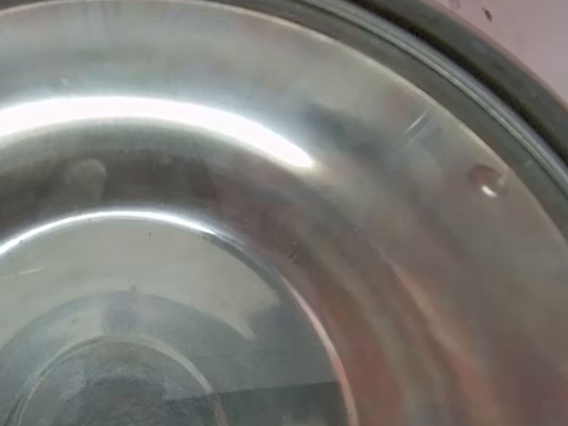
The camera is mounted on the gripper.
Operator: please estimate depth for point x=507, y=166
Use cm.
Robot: Around 15.9 centimeters.
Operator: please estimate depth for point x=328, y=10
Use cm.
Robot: Around 14.1 centimeters.
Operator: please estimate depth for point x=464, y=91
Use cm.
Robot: Around 15.0 centimeters.
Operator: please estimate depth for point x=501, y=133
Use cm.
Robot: Around 15.4 centimeters.
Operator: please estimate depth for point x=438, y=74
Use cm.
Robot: Around 15.0 centimeters.
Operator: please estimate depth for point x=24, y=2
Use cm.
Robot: Around 12.9 centimeters.
